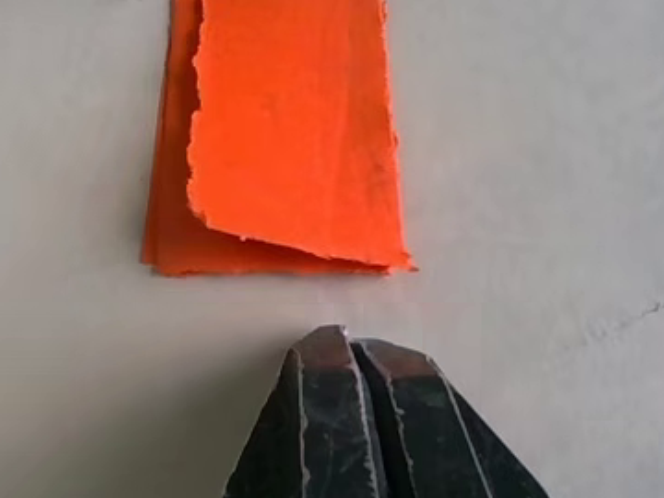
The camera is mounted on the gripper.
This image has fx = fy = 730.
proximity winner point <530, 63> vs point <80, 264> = Point <80, 264>.
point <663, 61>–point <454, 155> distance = 2 inches.
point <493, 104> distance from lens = 5 inches.
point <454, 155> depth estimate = 5 inches.
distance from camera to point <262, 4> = 5 inches.
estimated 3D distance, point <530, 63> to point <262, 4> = 2 inches.
